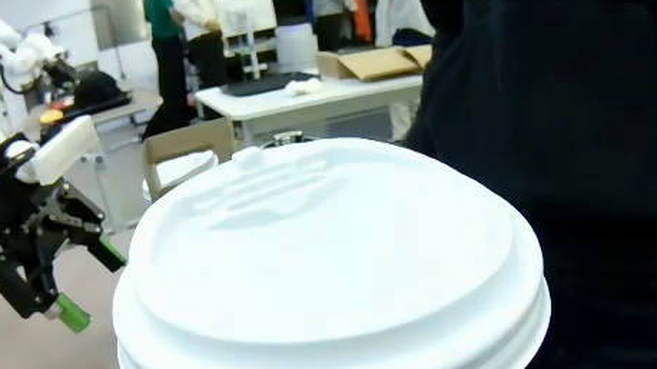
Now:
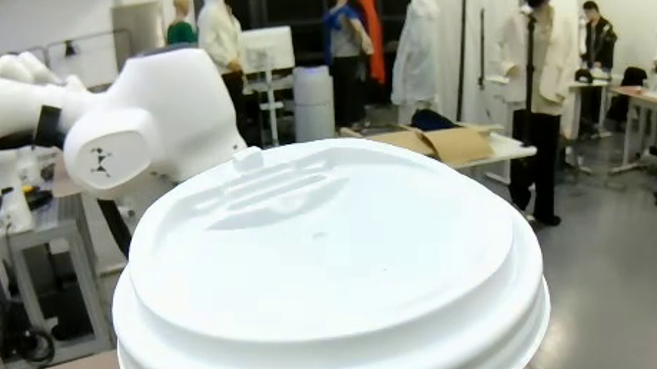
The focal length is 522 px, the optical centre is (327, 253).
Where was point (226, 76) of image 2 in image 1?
[203, 38]
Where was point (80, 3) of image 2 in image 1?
out of view
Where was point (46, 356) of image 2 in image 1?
hidden
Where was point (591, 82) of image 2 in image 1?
hidden
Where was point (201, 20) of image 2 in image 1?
out of view
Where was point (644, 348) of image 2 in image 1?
out of view
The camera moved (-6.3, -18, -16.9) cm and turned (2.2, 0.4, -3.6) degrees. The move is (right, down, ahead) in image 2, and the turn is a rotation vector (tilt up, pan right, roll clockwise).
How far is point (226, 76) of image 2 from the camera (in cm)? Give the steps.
In image 1: (203, 38)
Lens distortion: too large to triangulate
Depth by eye ≈ 411.5 cm
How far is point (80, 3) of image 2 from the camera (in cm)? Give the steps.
In image 1: out of view, so can't triangulate
Depth by eye ≈ 507.9 cm
